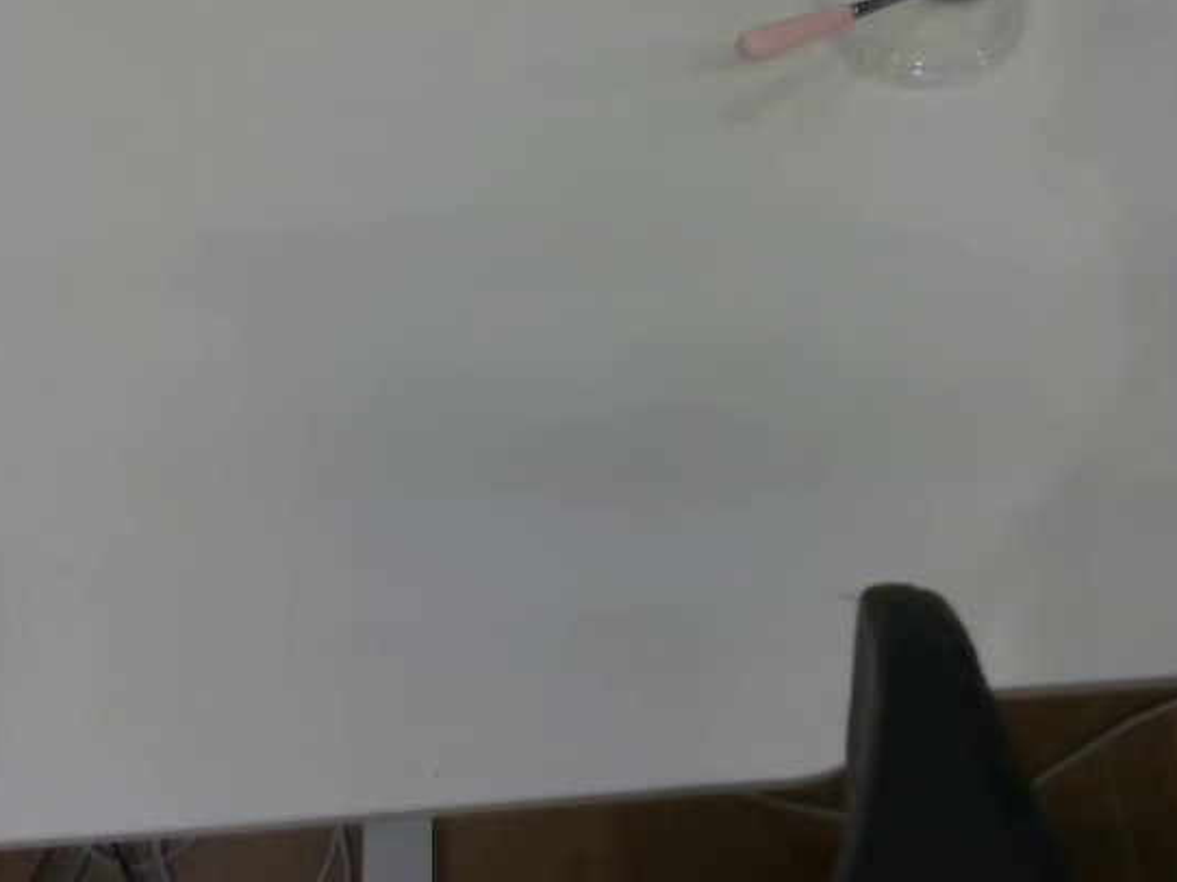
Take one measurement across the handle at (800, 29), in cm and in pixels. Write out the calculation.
Actual size: about 5.3 cm
Opposite edges: (737, 51), (852, 12)
Size in the image = sqrt((852 - 737)^2 + (51 - 12)^2) = 121 px
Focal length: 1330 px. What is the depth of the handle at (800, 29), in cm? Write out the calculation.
Depth = focal length * actual size / size in the image = 1330 * 5.3 / 121 = 58.3 cm
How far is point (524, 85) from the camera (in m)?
0.566
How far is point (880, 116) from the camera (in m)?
0.556
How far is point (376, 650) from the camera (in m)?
0.459
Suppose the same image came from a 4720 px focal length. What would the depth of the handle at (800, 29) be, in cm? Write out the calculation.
Depth = focal length * actual size / size in the image = 4720 * 5.3 / 121 = 206.7 cm
